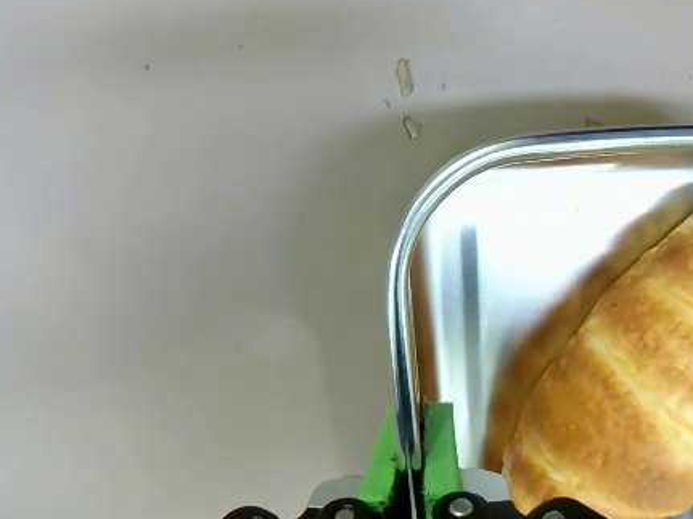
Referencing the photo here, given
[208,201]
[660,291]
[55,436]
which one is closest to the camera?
[660,291]

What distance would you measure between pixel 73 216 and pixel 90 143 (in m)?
0.022

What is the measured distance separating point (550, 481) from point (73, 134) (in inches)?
6.61

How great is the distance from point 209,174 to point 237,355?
0.055 metres

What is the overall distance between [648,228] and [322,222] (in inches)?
3.72

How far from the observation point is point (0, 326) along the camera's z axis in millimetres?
171

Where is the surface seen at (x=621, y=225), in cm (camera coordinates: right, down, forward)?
(7.8, -1.0, 15.3)

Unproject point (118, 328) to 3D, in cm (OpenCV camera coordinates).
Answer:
(-7.1, 2.1, 17.2)

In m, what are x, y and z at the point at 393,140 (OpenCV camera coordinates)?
(0.013, -0.033, 0.158)

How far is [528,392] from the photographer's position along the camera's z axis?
0.168 metres

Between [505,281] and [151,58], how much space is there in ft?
0.385

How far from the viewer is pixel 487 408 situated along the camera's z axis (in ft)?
0.555

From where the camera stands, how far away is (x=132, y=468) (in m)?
0.186

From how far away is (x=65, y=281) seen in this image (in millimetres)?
168

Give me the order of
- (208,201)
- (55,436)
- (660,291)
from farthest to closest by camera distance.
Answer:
(55,436) > (208,201) > (660,291)

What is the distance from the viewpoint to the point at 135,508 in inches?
7.50

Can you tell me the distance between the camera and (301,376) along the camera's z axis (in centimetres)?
17.7

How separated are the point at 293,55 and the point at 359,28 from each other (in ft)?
0.063

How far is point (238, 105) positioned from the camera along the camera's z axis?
155mm

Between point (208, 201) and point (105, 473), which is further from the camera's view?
point (105, 473)

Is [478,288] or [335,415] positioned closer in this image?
[478,288]

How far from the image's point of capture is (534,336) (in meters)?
0.163

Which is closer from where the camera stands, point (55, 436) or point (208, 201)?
point (208, 201)
